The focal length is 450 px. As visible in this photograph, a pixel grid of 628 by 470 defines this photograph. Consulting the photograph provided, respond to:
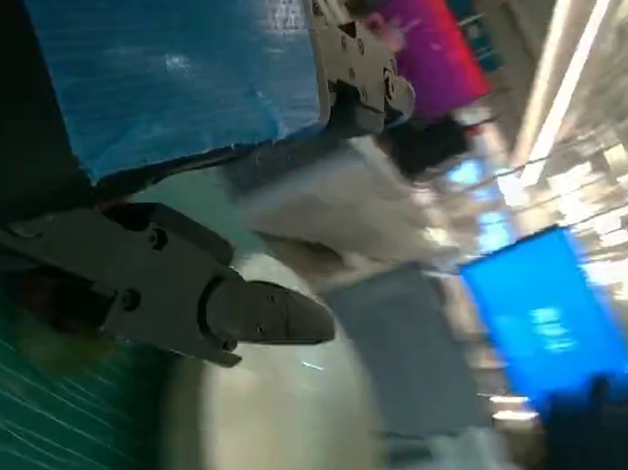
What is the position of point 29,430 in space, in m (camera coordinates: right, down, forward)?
(-0.126, 0.087, 0.201)

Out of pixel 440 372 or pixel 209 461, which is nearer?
pixel 209 461

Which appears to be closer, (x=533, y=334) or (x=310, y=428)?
(x=310, y=428)

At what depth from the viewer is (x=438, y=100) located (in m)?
1.909

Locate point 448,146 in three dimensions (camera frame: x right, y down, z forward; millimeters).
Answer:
(617, -408, 2022)

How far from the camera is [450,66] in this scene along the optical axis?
186.9cm

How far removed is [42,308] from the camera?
9.06 inches

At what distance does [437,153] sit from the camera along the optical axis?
6.706ft

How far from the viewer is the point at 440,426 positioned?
1.139m

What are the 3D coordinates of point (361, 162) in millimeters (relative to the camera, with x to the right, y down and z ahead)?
(222, -337, 2058)

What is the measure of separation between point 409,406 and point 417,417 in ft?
0.106

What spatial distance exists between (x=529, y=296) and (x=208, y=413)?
1285 millimetres

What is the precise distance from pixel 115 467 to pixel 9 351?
3.15 inches

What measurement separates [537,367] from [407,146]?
116.8cm

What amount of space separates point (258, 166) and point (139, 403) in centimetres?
201.8

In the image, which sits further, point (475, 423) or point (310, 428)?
point (475, 423)

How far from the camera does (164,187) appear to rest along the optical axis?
0.377 m

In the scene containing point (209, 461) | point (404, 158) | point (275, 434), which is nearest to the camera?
point (209, 461)

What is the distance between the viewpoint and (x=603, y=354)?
48.26 inches

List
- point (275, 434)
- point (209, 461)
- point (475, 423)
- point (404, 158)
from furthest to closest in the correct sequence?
point (404, 158)
point (475, 423)
point (275, 434)
point (209, 461)

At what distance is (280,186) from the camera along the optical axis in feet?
6.984

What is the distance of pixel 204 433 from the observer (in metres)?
0.230

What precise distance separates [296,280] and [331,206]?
79.85 inches
